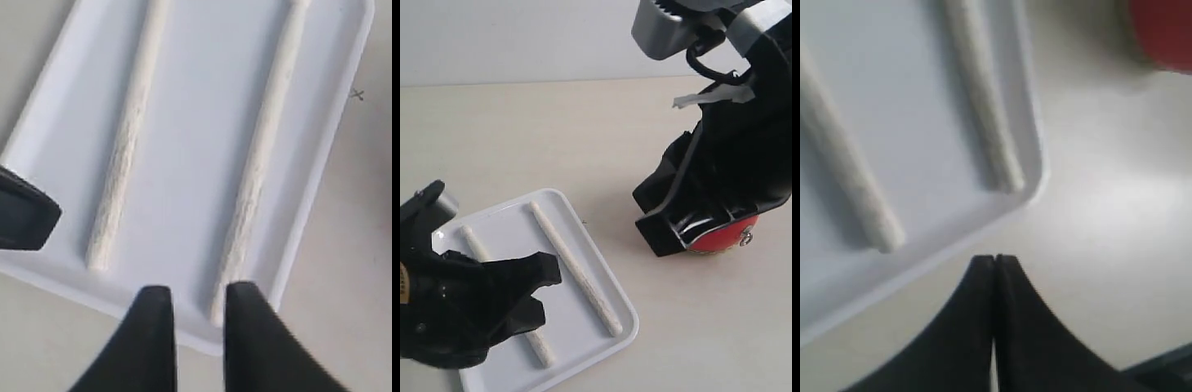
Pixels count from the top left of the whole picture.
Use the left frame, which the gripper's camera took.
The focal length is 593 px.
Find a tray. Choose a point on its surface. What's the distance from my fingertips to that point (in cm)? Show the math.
Where the fingertips would meet: at (196, 332), depth ≈ 12.0 cm
Tray: at (209, 103), depth ≈ 39.4 cm
Ahead = object depth - fingertip depth = 39.4 - 12.0 = 27.4 cm
Right of the fingertips ≈ 1.2 cm
Down from the fingertips ≈ -7.5 cm
Total distance = √(ahead² + right² + down²) = √(27.4² + 1.2² + (-7.5)²) = 28.4 cm
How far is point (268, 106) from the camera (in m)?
0.384
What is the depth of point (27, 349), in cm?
35.7
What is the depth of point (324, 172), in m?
0.370
